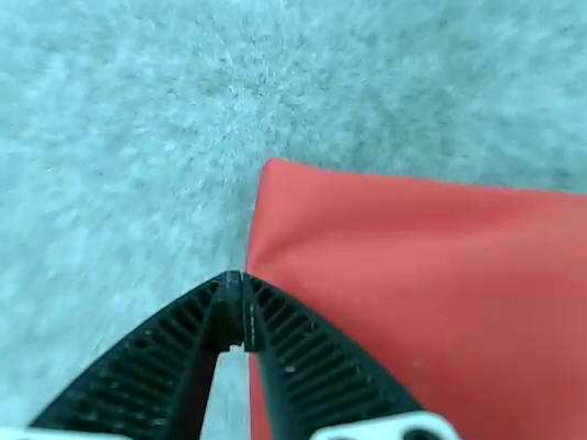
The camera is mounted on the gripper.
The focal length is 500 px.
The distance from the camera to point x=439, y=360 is 14 cm.
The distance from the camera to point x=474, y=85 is 16 cm.
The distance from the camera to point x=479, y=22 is 15 cm.
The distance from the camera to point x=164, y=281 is 15 cm.
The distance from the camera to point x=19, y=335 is 14 cm.
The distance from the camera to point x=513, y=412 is 14 cm.
